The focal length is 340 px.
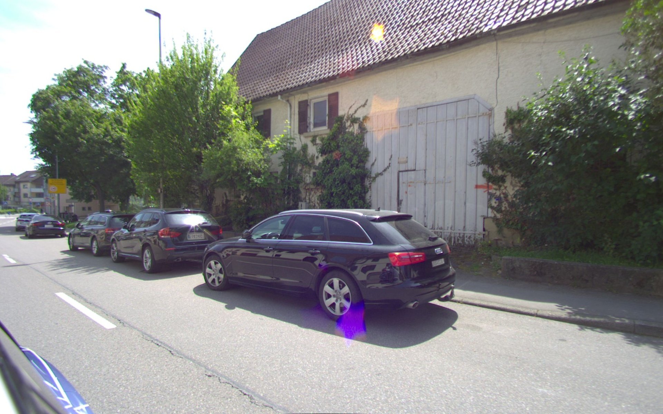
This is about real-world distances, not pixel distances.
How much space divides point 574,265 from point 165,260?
7976mm

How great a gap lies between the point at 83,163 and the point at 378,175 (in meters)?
29.3

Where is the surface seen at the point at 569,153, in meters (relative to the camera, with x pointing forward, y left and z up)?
(5.92, -4.17, 0.87)

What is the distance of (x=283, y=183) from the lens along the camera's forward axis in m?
13.1

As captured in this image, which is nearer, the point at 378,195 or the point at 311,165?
the point at 378,195

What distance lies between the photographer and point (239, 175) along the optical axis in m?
10.9

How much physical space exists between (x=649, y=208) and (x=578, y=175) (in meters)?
1.06

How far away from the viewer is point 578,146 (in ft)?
19.7

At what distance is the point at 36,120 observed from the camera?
119ft

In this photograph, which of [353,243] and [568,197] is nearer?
[353,243]

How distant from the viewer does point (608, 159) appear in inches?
221

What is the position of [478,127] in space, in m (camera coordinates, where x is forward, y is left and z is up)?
(8.48, -3.75, 1.89)

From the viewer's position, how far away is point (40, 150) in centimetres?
3720

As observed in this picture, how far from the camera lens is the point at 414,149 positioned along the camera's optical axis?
9636 mm

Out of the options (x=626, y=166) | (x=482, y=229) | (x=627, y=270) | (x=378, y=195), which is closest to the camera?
(x=627, y=270)

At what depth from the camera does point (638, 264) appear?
543cm

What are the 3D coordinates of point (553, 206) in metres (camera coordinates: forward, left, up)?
(6.28, -4.14, -0.02)

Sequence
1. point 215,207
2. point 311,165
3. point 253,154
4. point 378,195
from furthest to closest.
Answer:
point 215,207 > point 311,165 > point 253,154 > point 378,195

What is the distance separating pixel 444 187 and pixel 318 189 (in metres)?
4.34

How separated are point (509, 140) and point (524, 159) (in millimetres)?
824

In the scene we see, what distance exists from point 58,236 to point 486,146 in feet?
82.1

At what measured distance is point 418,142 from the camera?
9.52m

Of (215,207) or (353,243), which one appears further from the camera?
(215,207)
